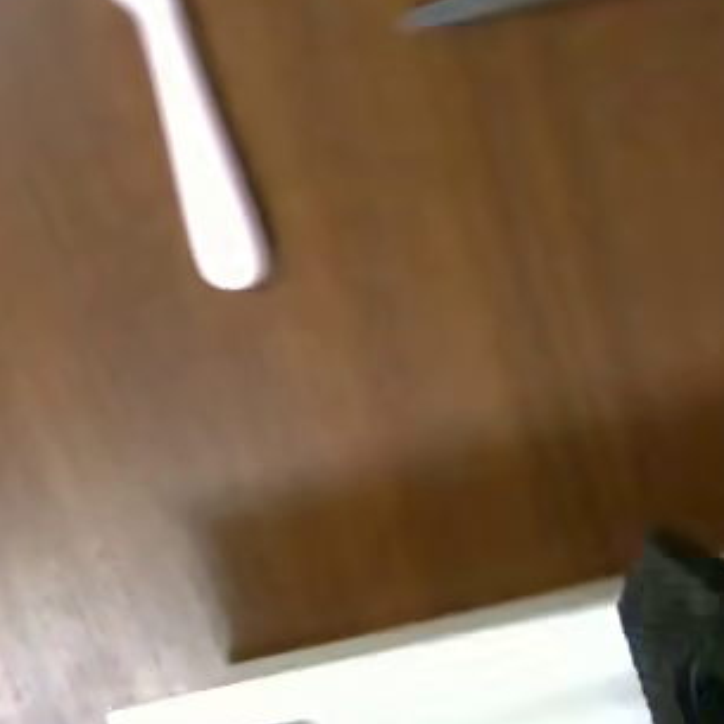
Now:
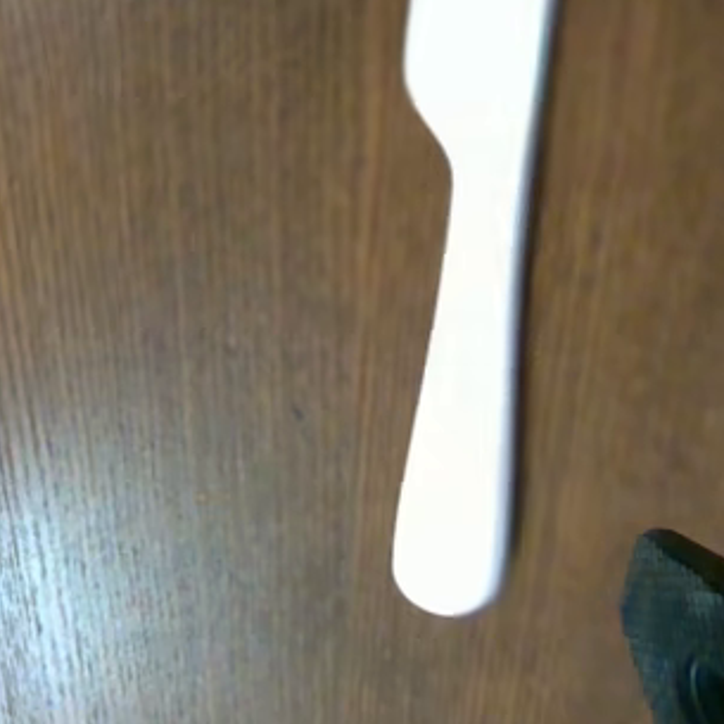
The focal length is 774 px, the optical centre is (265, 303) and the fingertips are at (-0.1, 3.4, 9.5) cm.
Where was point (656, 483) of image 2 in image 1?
[334, 168]
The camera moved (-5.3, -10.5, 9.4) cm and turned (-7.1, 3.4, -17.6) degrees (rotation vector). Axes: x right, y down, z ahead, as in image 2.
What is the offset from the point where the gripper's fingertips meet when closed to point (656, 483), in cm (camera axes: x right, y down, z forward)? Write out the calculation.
Match in image 1: (334, 168)
Lens distortion: small
Corrected for the turn = (334, 168) rotated by (7.1, -3.4, 17.6) degrees = (343, 90)
Disparity in y = 90 - 483 = -393 px
Pixels from centre = 90 - 303 = -213 px
Depth = (focal length * move down - pixels from centre * move ahead) / disparity = (774 * (-10.5) - (-213) * 9.4) / (-393) = (-8127 - (-2002.2)) / (-393) = -6124.8 / (-393) = 15.6 cm
Right of the camera = (x - centre x) * depth / focal length = (656 - 265) * 15.6 / 774 = 7.9 cm
Down from the camera = (y - centre y) * depth / focal length = (483 - 303) * 15.6 / 774 = 3.6 cm
From the fingertips = (right, down, depth) - fingertips = (7.9, 3.6, 15.6) - (-0.1, 3.4, 9.5) = (8.0, 0.2, 6.1) cm
If I closed now, would that point be between the fingertips? no
